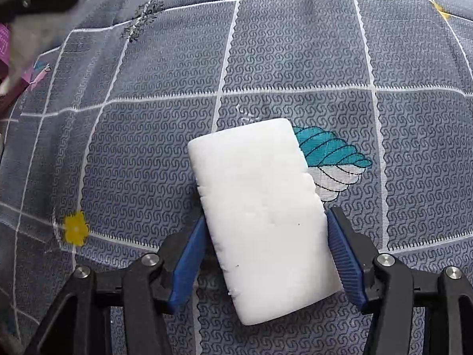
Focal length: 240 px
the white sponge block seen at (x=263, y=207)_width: 2.2 inches.
